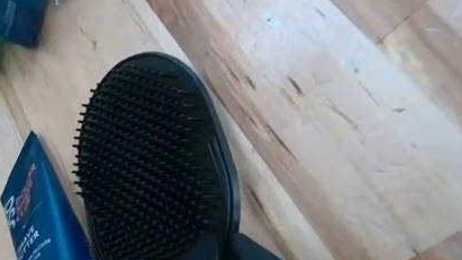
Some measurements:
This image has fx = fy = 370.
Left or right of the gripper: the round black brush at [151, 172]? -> Left
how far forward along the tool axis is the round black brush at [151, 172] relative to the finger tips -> 2.9 cm
